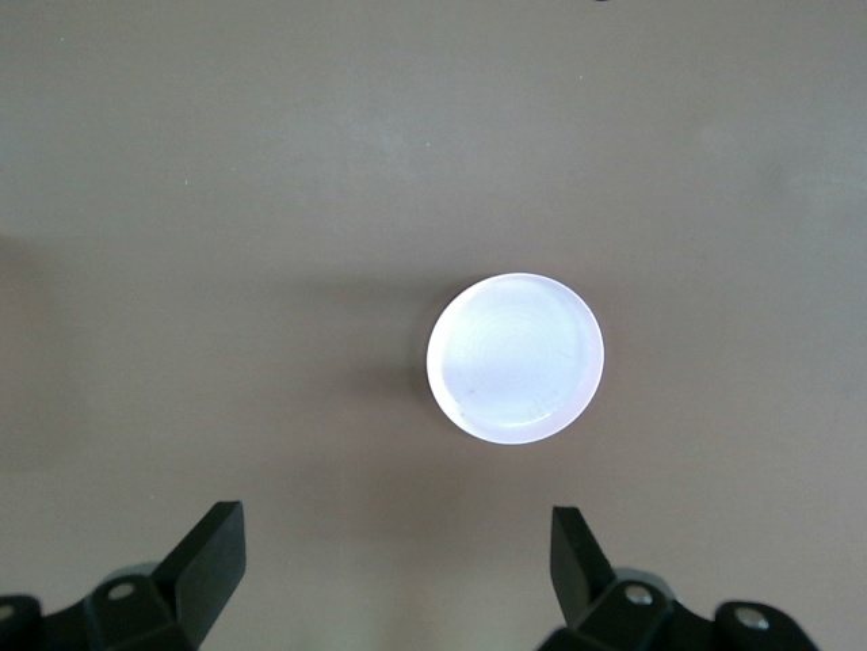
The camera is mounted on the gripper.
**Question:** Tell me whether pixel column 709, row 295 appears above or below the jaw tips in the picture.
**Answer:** Above.

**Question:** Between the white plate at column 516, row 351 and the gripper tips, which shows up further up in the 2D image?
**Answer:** The white plate at column 516, row 351.

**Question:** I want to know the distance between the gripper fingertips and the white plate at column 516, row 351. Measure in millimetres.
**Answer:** 409 mm.

